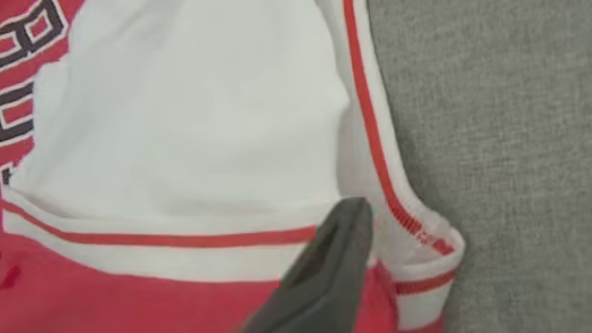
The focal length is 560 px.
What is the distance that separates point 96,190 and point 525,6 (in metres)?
0.148

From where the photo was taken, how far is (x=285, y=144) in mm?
165

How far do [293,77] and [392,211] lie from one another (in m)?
0.048

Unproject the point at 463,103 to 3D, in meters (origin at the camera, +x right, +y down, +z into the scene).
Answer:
(0.043, -0.017, 0.141)

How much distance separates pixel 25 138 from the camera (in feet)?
0.839

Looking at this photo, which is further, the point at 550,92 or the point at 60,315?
the point at 60,315

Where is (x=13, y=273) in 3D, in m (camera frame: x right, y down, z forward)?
(-0.103, 0.040, 0.245)

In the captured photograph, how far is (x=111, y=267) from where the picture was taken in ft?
0.657

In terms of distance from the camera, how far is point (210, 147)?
0.584 ft

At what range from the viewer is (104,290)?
0.212 meters

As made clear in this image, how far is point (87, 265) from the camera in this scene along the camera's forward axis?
208mm

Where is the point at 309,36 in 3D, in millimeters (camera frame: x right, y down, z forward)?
(4, -37, 162)

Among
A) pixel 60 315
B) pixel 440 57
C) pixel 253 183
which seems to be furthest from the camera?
pixel 60 315

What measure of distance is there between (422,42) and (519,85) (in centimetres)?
3.1

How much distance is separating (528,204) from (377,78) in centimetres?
5.6

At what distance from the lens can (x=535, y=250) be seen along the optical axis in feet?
0.418

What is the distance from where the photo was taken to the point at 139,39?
7.78 inches

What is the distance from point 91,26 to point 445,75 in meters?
0.123

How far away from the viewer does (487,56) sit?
138mm

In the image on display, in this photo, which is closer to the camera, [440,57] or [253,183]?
[440,57]

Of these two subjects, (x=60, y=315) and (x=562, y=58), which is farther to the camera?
(x=60, y=315)

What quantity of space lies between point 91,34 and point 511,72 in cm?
14.1

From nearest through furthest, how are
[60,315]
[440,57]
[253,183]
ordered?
[440,57]
[253,183]
[60,315]
